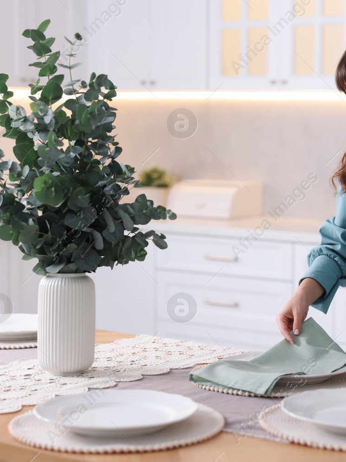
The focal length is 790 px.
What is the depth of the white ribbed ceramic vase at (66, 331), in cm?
137.0
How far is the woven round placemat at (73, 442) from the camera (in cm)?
104.2
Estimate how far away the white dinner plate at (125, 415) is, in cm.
111.4
